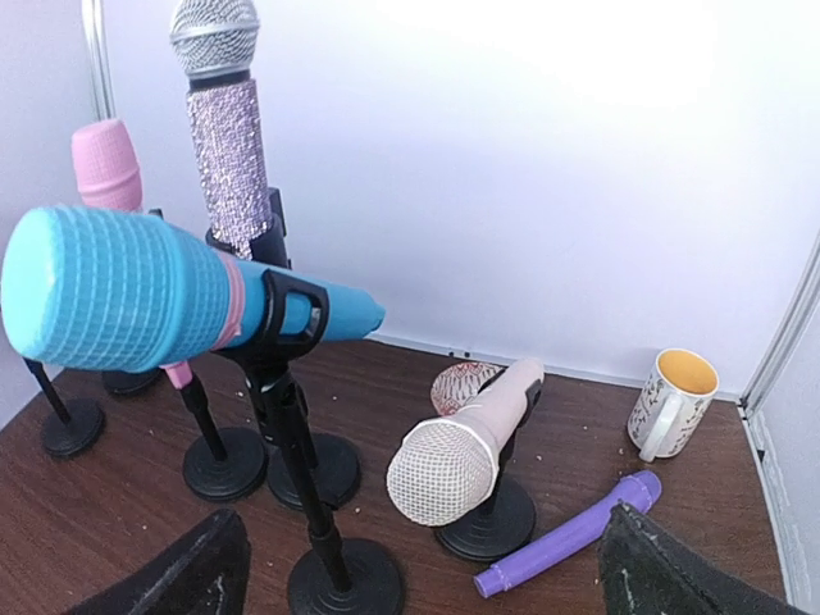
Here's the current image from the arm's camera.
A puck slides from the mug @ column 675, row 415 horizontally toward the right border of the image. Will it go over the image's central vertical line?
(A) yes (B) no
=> (B)
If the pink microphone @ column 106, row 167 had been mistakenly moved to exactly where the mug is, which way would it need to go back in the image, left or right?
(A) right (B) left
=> (B)
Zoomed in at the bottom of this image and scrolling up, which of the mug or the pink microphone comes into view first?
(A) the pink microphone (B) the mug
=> (B)
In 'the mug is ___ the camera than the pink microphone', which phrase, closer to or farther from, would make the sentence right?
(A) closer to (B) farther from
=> (B)
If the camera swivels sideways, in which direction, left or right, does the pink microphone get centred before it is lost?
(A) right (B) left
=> (B)
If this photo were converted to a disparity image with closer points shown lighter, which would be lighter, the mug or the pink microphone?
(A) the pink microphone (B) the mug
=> (A)
